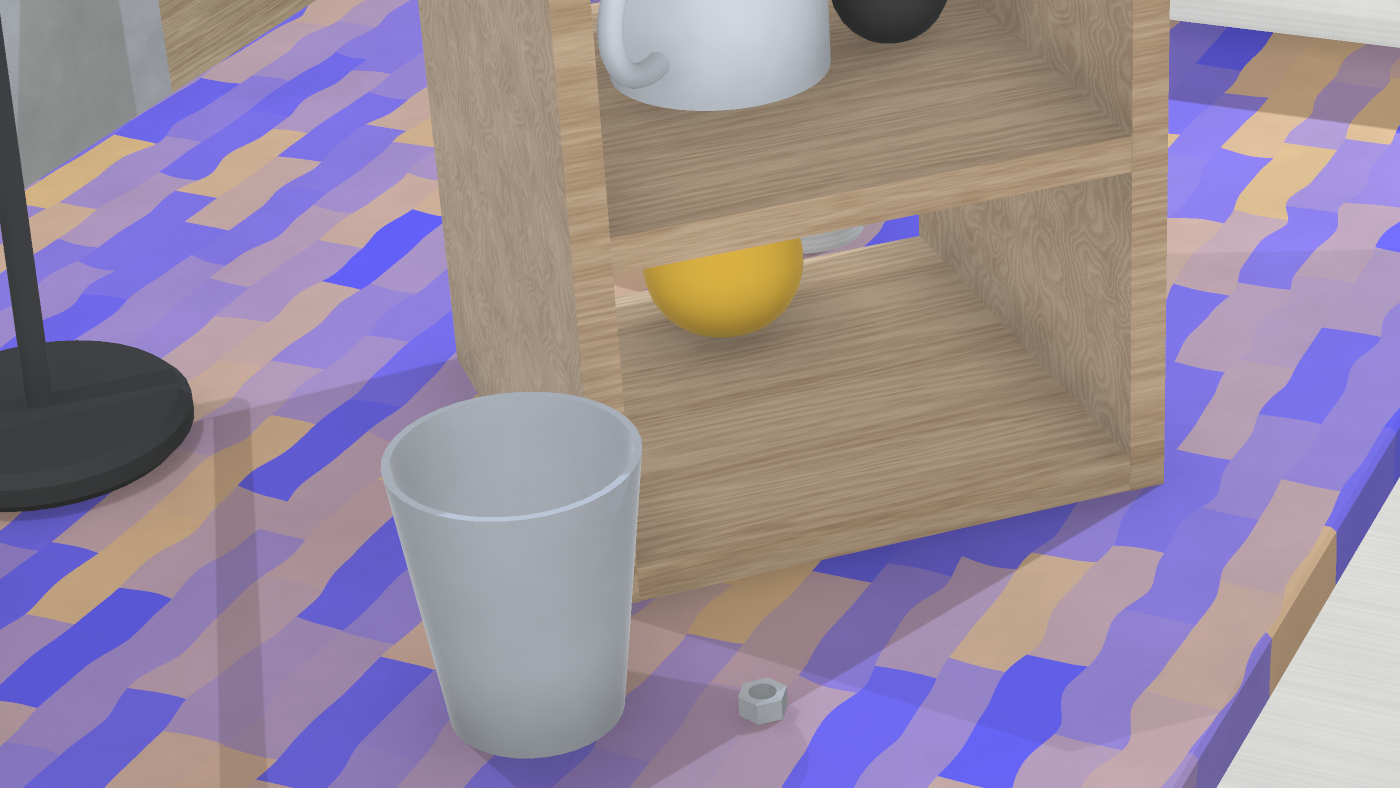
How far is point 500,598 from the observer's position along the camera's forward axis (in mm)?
1073

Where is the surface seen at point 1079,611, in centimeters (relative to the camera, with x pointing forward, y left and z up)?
(117.9, -14.3, -8.2)

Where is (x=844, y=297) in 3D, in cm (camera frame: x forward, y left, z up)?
(138.8, -6.4, 4.3)

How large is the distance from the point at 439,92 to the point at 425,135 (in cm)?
30.9

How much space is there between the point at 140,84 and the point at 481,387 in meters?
0.765

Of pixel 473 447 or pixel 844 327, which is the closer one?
pixel 473 447

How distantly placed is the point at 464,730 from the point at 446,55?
301 millimetres

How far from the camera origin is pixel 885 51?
1269 mm

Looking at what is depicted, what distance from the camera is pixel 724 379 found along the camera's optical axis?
1327mm

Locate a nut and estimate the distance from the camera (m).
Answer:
(763, 701), 1.123 m

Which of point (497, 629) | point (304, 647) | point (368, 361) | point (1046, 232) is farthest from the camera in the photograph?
point (368, 361)

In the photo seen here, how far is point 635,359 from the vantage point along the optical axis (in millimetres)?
1348

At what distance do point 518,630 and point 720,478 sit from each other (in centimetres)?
19.3

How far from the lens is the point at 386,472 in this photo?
3.567ft

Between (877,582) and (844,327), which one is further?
(844,327)

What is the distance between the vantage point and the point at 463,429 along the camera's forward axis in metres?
1.130

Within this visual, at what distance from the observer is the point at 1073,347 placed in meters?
1.283

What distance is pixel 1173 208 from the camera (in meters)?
1.483
